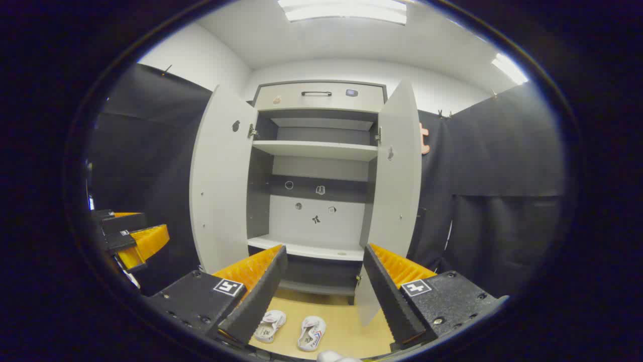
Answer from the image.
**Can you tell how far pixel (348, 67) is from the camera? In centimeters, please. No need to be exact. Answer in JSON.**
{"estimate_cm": 132}

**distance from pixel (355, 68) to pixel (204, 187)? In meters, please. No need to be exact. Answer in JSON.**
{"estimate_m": 1.90}

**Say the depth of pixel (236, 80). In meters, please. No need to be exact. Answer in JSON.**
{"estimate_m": 1.21}

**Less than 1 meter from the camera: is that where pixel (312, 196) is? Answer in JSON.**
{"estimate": true}

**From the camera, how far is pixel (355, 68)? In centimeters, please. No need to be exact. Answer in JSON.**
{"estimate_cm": 131}

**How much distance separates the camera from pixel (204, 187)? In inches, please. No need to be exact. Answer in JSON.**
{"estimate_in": 13}

